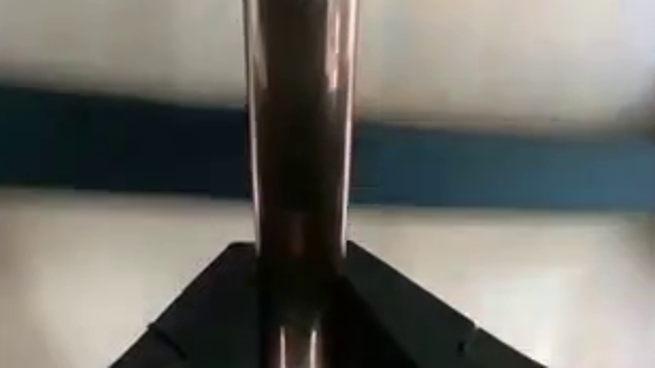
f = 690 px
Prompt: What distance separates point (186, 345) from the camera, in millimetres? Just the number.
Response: 70

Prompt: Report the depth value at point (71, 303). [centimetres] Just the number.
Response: 13.4

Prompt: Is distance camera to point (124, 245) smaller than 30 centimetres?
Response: yes

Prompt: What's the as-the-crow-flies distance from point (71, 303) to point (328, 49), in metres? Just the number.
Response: 0.082

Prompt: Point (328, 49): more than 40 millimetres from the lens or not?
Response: yes

